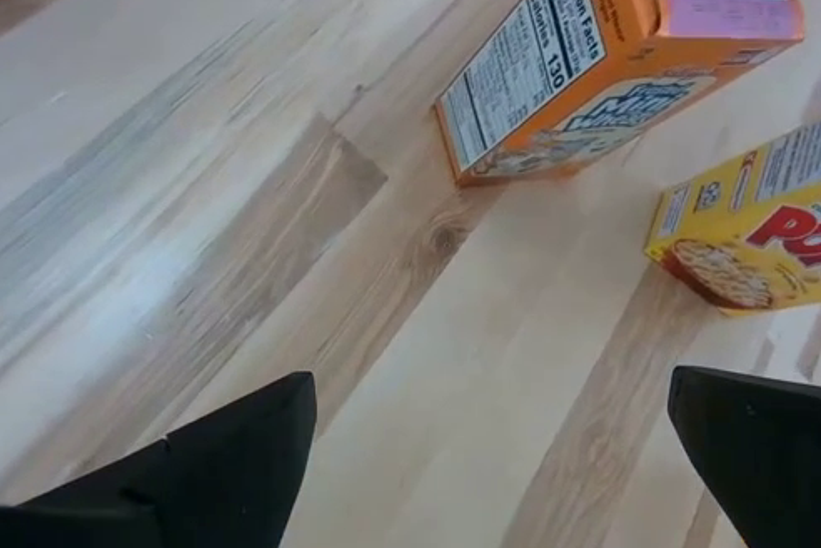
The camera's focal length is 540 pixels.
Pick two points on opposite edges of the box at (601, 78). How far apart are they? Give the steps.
Real size ≈ 12.4 cm
Endpoints: (443, 96), (764, 60)
Size in pixels = sqrt((764 - 443)^2 + (96 - 60)^2) = 323 px
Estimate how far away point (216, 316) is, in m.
0.208
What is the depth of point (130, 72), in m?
0.204
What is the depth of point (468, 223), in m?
0.250
